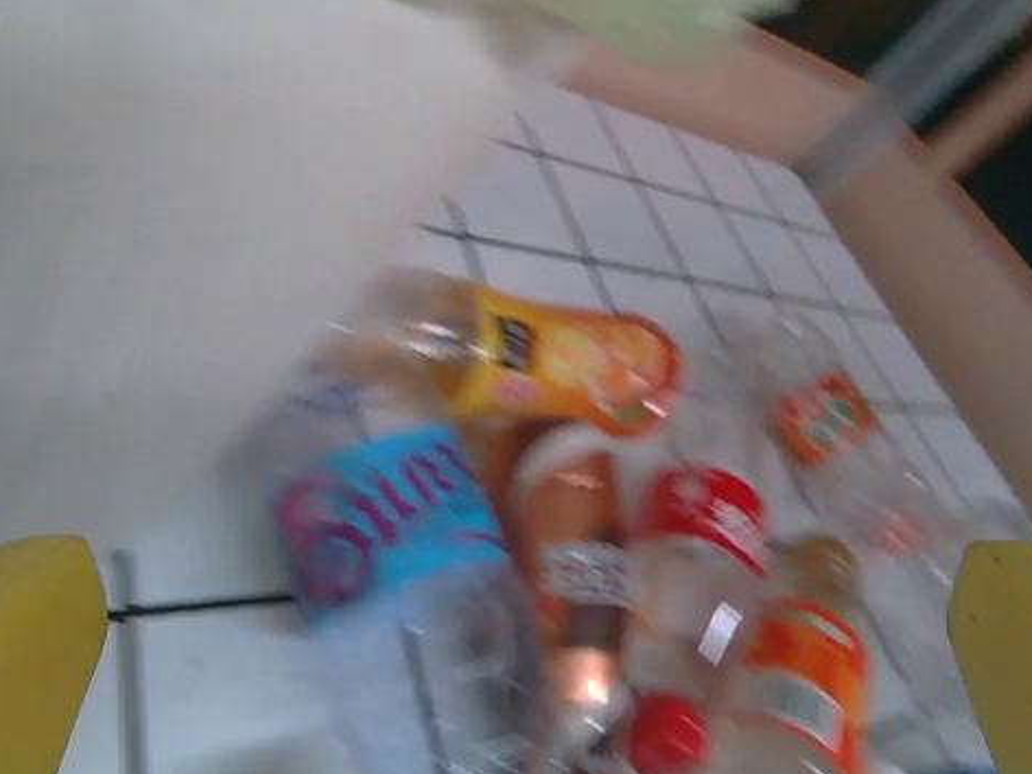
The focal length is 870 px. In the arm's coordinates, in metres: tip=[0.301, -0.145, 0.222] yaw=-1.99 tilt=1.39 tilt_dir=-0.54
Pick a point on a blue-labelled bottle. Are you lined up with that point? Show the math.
Blue-labelled bottle: pixel (388, 523)
Spot straight below the gripper: below the image
Offset right in the image: about 0.045 m
Offset up in the image: about 0.107 m
Image right, in the arm's axes = (cos(yaw), sin(yaw)) = (cos(-1.99), sin(-1.99)) = (-0.407, -0.913)
Image up, in the arm's axes = (-sin(yaw), cos(yaw)) = (0.913, -0.407)
Move = offset right * image right + offset up * image up = 0.045 * (-0.407, -0.913) + 0.107 * (0.913, -0.407) = (0.079, -0.085) m
Goal = tip + move = (0.301, -0.145) + (0.079, -0.085) = (0.380, -0.230) m
Distance to move = sqrt(0.079^2 + (-0.085)^2) = 0.116 m
Lined up (within 0.02 m)? 0.116 >= 0.02, so no
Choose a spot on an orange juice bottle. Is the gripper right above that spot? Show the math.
Orange juice bottle: pixel (552, 359)
Spot straight below the gripper: below the image
Offset right in the image: about 0.116 m
Offset up in the image: about 0.222 m
Image right, in the arm's axes = (cos(yaw), sin(yaw)) = (cos(-1.99), sin(-1.99)) = (-0.407, -0.913)
Image up, in the arm's axes = (-sin(yaw), cos(yaw)) = (0.913, -0.407)
Move = offset right * image right + offset up * image up = 0.116 * (-0.407, -0.913) + 0.222 * (0.913, -0.407) = (0.155, -0.196) m
Goal = tip + move = (0.301, -0.145) + (0.155, -0.196) = (0.456, -0.341) m
Distance to move = sqrt(0.155^2 + (-0.196)^2) = 0.250 m
Lined up (within 0.02 m)? 0.250 >= 0.02, so no
